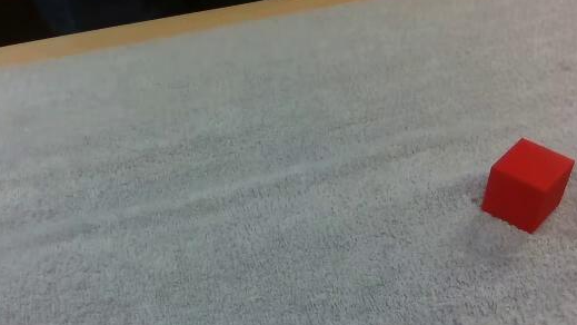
- Is the red cube small enough across to fit a 28 millimeters opening?
- No
- What's the camera depth reading for the red cube? Answer in millimeters.
- That's 434 millimeters.
